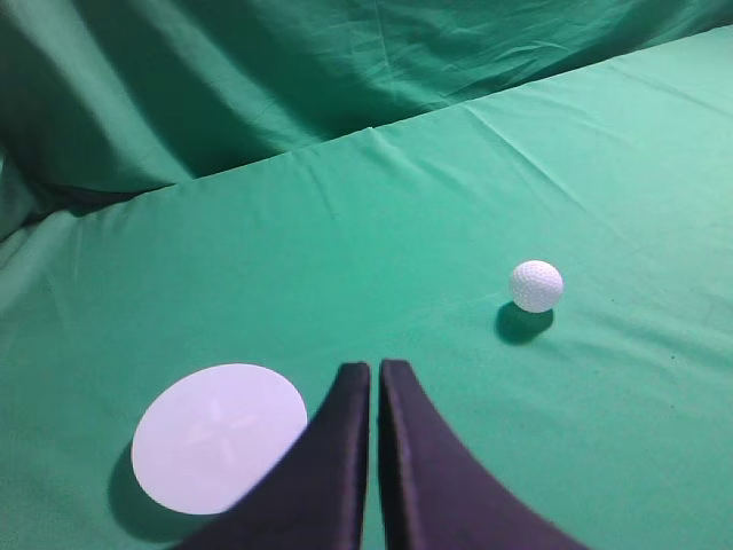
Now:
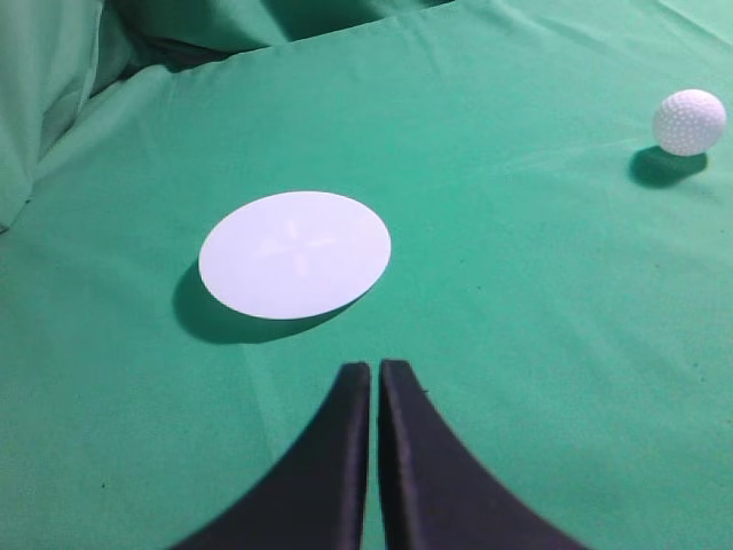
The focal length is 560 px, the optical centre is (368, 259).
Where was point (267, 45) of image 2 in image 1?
[172, 183]
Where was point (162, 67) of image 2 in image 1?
[66, 212]
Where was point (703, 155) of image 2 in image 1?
[551, 311]
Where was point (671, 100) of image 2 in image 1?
[520, 271]
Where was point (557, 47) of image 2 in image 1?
[432, 191]
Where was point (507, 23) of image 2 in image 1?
[389, 163]
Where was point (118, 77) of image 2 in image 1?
[21, 224]
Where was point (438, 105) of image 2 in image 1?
[336, 256]
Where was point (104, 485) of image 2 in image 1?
out of view
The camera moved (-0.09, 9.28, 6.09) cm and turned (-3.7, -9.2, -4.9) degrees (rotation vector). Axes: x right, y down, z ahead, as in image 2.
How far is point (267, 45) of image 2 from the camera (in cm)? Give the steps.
Same point in image 1: (172, 183)
Lens distortion: small
Without the rotation = (172, 183) rotated by (3.7, 9.2, 4.9) degrees = (275, 137)
Disparity in y = 137 − 45 = 92 px
Pixels from centre = 137 − 259 = -122 px
Depth = (focal length × move down − pixels from centre × move ahead) / disparity = (560 × 9.28 − (-122) × 6.09) / 92 = (5196.8 − (-742.98)) / 92 = 5939.78 / 92 = 64.6 cm
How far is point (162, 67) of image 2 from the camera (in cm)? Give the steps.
Same point in image 1: (66, 212)
Lens distortion: small
Without the rotation = (66, 212) rotated by (3.7, 9.2, 4.9) degrees = (178, 159)
Disparity in y = 159 − 67 = 92 px
Pixels from centre = 159 − 259 = -100 px
Depth = (focal length × move down − pixels from centre × move ahead) / disparity = (560 × 9.28 − (-100) × 6.09) / 92 = (5196.8 − (-609)) / 92 = 5805.8 / 92 = 63.1 cm
